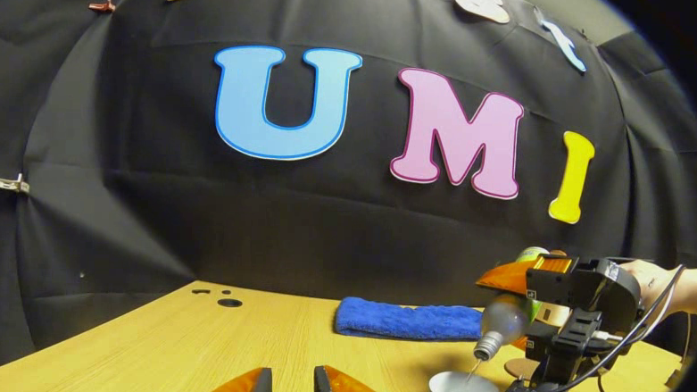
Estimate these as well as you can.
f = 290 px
- point (170, 159) distance from viewpoint: 22.3 inches
- camera range to point (291, 243): 25.7 inches
- deeper object, point (492, 161) vs point (126, 367): Point (492, 161)
